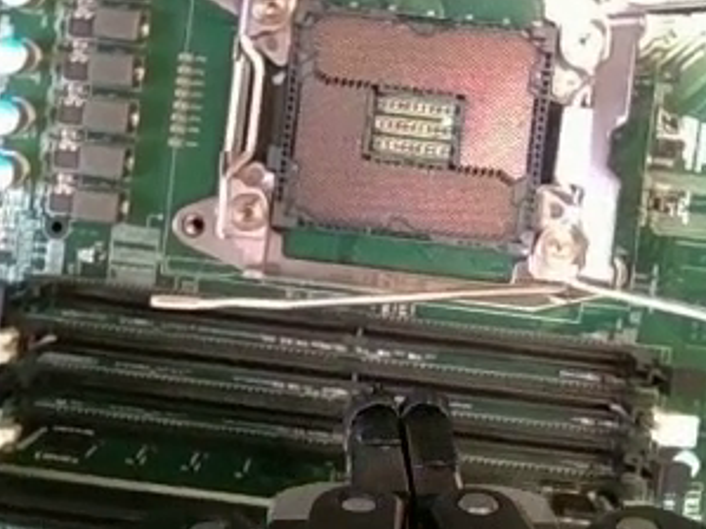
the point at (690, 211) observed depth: 21 centimeters
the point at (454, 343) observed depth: 21 centimeters
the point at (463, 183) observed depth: 21 centimeters
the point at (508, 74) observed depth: 21 centimeters
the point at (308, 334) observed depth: 21 centimeters
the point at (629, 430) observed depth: 21 centimeters
